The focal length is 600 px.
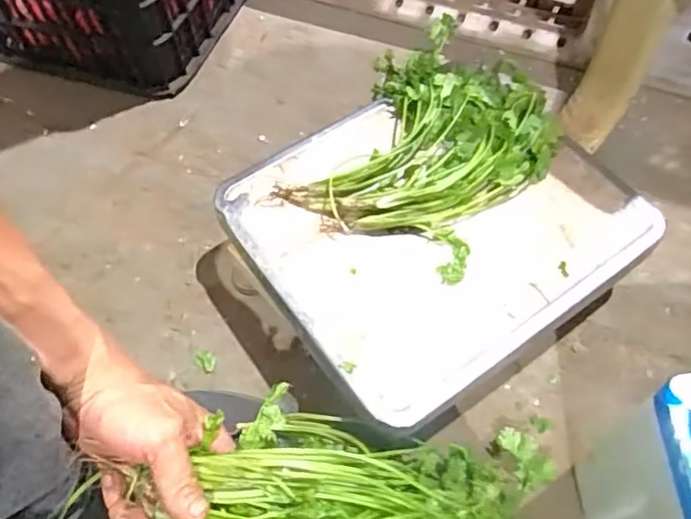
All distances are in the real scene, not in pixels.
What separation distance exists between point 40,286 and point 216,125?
0.45 meters

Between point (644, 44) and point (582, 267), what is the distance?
23.2 centimetres

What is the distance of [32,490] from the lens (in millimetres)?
366

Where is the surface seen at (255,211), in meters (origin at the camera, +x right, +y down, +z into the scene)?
(-0.085, -0.045, 0.565)

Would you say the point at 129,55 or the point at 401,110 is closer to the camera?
the point at 401,110

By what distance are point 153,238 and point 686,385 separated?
0.53m

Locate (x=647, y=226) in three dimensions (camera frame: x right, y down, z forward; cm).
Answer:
(27.7, -3.0, 54.8)

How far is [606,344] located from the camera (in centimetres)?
59.0

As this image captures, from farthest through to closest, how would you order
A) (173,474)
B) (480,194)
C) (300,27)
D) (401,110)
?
(300,27) > (401,110) > (480,194) > (173,474)

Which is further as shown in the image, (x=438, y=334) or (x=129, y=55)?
(x=129, y=55)

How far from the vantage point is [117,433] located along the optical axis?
35.7 centimetres

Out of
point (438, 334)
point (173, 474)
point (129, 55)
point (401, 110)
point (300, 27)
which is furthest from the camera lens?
point (300, 27)

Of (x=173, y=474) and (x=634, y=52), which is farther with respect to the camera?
(x=634, y=52)

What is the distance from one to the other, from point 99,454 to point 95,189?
397mm

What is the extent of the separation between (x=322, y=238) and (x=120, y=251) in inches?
10.24

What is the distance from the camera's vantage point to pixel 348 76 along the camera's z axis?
31.97 inches

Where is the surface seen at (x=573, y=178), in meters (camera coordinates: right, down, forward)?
(0.223, -0.079, 0.583)

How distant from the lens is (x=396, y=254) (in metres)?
0.54

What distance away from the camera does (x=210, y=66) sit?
2.698 feet

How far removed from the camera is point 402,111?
2.043ft

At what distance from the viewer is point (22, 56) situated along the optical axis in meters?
0.81

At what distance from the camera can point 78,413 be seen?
0.37 meters

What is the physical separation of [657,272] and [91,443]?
561 millimetres
